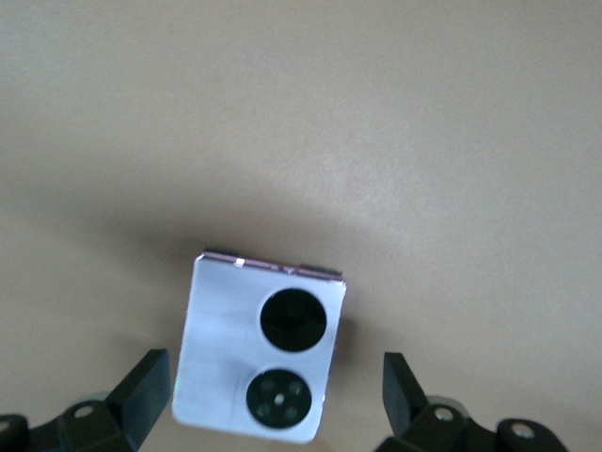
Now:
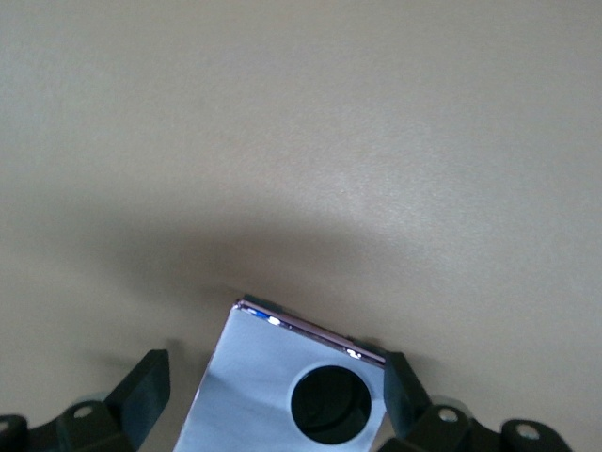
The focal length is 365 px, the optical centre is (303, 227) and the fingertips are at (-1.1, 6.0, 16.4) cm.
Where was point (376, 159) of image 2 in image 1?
[360, 145]
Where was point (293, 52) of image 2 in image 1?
[301, 43]
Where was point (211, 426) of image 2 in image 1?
[199, 359]
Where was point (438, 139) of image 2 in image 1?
[414, 135]
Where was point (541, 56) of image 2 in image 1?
[507, 76]
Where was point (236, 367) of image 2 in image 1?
[210, 306]
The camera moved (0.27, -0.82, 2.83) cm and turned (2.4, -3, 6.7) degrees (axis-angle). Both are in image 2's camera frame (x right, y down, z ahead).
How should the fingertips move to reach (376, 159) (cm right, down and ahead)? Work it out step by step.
Same point in image 1: (360, 145)
Lens distortion: small
With the camera's turn undone = (360, 145) rotated by (-2.4, 3, -6.7) degrees = (370, 153)
Disparity in x = 370 - 376 = -6 px, too small to triangulate
Depth by eye ~ 16.0 cm
Right of the camera = (x - centre x) * depth / focal length = (376 - 303) * 16.0 / 365 = 3.2 cm
Down from the camera = (y - centre y) * depth / focal length = (159 - 227) * 16.0 / 365 = -3.0 cm
Offset = (right, down, depth) - fingertips = (3.2, -3.0, 16.0) - (-1.1, 6.0, 16.4) = (4.3, -9.0, -0.4) cm
Would closing now pinch that exact spot? no
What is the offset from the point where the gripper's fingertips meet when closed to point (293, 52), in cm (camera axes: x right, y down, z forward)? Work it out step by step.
Same point in image 1: (301, 43)
Lens distortion: small
With the camera's turn undone = (301, 43) rotated by (-2.4, 3, -6.7) degrees = (300, 62)
Disparity in y = 62 - 52 = 10 px
Pixels from centre = 62 - 227 = -165 px
Depth = (focal length * move down - pixels from centre * move ahead) / disparity = (365 * (-0.82) - (-165) * 2.83) / 10 = (-299.3 - (-466.95)) / 10 = 167.65 / 10 = 16.8 cm
Right of the camera = (x - centre x) * depth / focal length = (293 - 303) * 16.8 / 365 = -0.5 cm
Down from the camera = (y - centre y) * depth / focal length = (52 - 227) * 16.8 / 365 = -8.1 cm
Offset = (right, down, depth) - fingertips = (-0.5, -8.1, 16.8) - (-1.1, 6.0, 16.4) = (0.6, -14.1, 0.4) cm
Would closing now pinch that exact spot? no
